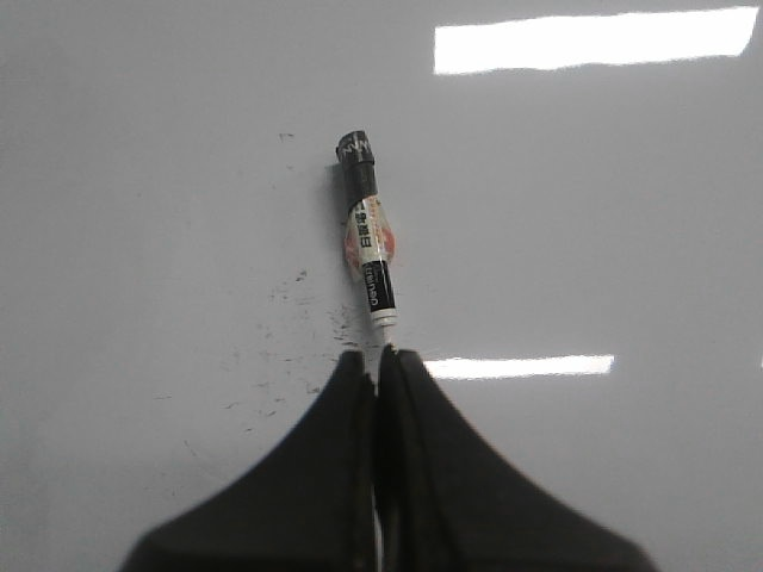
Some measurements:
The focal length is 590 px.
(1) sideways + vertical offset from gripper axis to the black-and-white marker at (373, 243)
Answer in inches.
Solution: 0.1 inches to the left, 1.4 inches down
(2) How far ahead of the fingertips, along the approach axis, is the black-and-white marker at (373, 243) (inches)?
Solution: 8.7 inches
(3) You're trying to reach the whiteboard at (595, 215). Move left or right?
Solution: right
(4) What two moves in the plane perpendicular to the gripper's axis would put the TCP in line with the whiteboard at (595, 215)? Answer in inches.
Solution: 5.4 inches to the right, 1.2 inches down
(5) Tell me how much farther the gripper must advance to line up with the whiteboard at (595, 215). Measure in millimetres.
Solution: 254 millimetres
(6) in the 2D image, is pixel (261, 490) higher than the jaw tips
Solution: no
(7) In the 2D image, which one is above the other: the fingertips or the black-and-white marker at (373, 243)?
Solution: the black-and-white marker at (373, 243)
